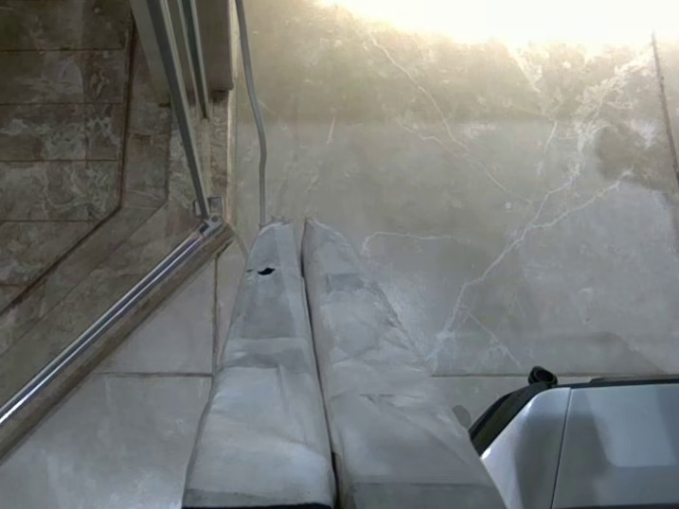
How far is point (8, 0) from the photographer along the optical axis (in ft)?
2.455

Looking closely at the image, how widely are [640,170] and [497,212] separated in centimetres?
19.1

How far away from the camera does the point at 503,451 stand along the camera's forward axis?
466mm

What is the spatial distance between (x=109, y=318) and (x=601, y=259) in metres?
0.577

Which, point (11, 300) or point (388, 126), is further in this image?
point (388, 126)

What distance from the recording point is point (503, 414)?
0.478m

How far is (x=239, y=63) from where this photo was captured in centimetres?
79.6

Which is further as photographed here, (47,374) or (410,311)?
(410,311)

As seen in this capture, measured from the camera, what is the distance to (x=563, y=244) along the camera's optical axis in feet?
2.568

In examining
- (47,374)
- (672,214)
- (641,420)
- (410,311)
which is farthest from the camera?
(672,214)

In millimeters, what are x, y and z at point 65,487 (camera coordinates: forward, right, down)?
(602, -286, 245)

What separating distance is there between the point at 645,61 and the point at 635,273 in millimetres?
291

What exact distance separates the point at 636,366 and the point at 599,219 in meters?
0.178

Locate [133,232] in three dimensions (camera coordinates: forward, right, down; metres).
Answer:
(0.676, -0.237, -0.026)

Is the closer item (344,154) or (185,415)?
(185,415)

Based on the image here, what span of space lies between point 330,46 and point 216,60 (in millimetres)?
207

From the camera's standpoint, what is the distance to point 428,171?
786mm

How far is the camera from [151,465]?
62.3cm

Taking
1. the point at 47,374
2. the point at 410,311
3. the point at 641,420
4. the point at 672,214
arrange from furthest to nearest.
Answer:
1. the point at 672,214
2. the point at 410,311
3. the point at 47,374
4. the point at 641,420

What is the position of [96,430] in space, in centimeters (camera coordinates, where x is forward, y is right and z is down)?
(62.4, -26.2, 19.0)

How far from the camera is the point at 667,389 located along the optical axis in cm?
48.9

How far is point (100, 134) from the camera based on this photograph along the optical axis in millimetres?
716

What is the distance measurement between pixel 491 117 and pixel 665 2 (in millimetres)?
305
